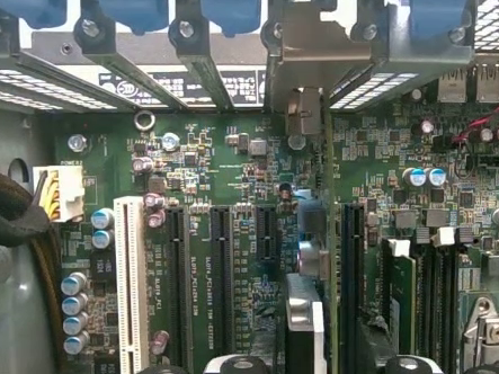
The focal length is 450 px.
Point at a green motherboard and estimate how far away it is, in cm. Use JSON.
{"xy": [478, 176], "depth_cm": 21.7}
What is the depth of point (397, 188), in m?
0.21
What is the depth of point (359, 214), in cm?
20.7
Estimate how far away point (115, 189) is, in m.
0.20
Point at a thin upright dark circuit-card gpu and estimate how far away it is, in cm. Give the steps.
Position in the image: (304, 368)
Edge pixels: (285, 361), (326, 361)
Size in the image = 326 − 285 = 41 px
Real size ≈ 1.2 cm
Distance = focal length × real size ÷ size in the image = 450 × 1.2 ÷ 41 = 13.2 cm
